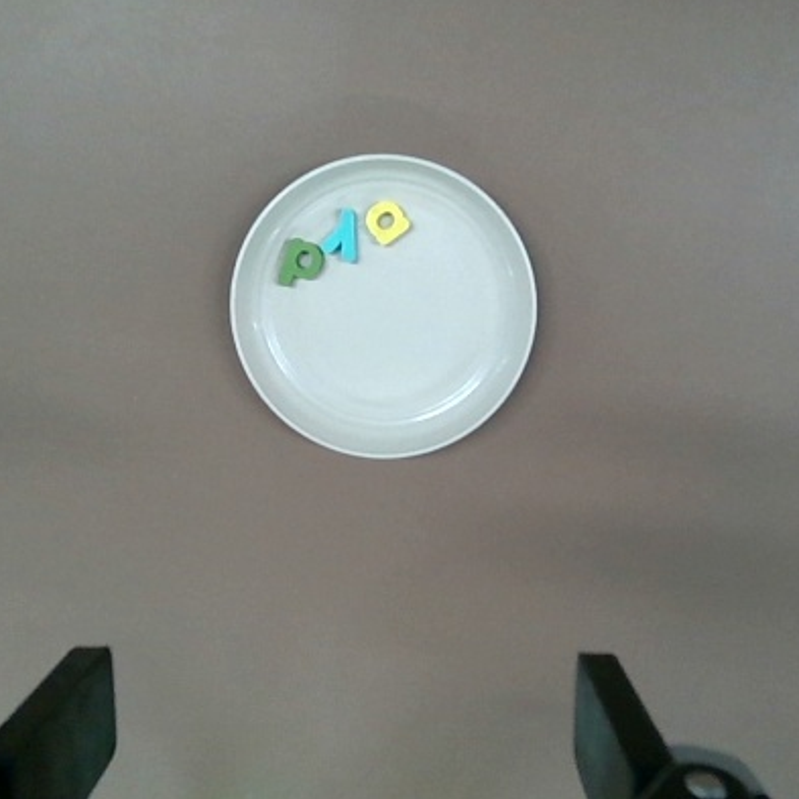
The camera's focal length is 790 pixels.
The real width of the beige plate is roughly 19.9 cm.
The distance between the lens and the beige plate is 53.9 cm.
